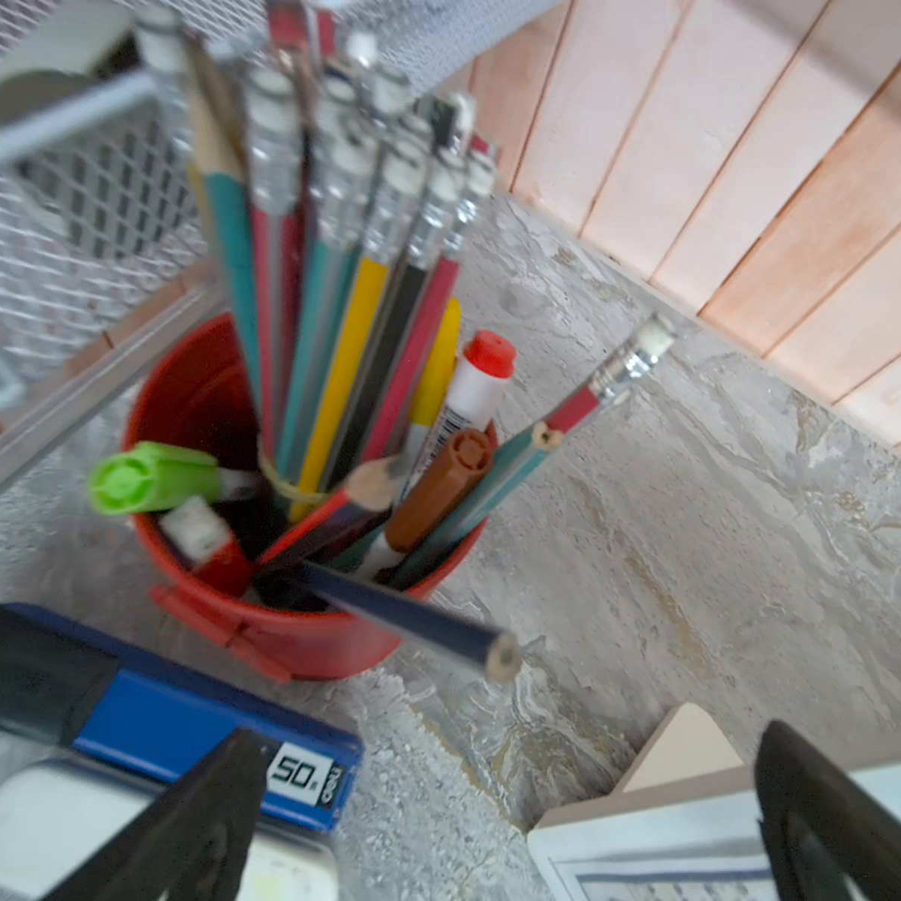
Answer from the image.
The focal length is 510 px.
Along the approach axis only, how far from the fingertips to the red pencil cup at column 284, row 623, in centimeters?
about 2.5 centimeters
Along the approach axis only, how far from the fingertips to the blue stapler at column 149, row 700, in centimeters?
about 4.6 centimeters
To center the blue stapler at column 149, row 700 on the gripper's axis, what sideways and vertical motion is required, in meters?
left: 0.111 meters, then down: 0.045 meters
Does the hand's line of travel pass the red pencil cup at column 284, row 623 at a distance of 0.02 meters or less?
no
